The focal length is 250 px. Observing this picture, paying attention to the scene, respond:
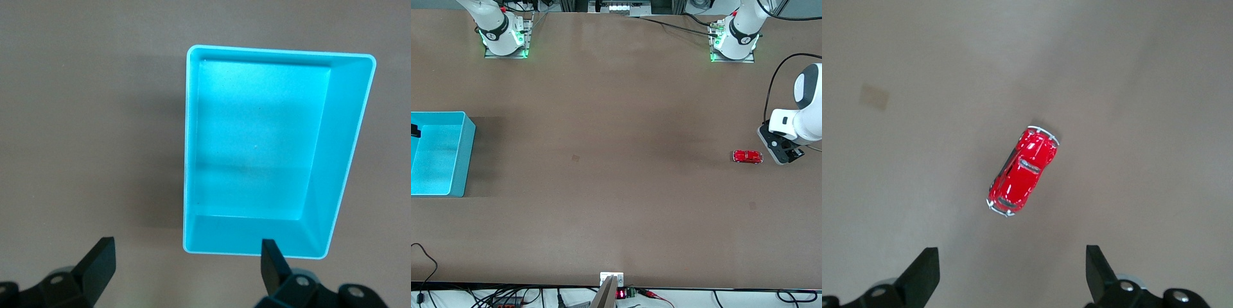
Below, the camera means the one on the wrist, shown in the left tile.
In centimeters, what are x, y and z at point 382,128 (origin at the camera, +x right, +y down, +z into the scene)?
(31.7, -4.8, 44.5)

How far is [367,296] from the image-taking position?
0.093m

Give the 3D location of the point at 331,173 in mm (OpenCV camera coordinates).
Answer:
(202, 30, 402)

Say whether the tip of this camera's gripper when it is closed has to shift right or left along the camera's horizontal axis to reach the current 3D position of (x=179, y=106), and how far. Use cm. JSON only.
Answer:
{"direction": "left", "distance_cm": 3.8}

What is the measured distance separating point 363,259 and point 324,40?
46.1cm

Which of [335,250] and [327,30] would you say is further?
[335,250]

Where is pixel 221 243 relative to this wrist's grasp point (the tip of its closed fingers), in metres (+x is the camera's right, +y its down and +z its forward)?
(0.035, 0.096, 0.269)

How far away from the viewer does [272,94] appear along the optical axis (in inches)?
16.77

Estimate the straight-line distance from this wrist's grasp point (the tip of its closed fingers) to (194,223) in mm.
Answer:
324

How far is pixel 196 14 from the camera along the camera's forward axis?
1.279 feet

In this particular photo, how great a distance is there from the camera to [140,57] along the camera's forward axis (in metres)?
0.411

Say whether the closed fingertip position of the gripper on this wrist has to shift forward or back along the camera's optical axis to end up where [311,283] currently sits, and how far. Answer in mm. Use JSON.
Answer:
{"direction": "back", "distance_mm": 61}

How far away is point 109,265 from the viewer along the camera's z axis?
14.2 cm

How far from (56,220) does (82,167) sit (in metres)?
0.142

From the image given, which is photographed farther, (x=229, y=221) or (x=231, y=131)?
(x=229, y=221)

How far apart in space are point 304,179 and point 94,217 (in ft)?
1.408

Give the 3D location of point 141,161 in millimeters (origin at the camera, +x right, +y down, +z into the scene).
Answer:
(-124, 12, 470)

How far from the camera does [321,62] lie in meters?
0.378

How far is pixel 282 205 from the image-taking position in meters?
0.494

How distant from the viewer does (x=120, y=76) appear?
421mm

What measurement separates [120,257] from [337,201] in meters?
0.448

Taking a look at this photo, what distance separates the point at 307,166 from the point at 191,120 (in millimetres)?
240

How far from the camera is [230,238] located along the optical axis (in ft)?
1.463

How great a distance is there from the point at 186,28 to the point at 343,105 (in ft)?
0.900
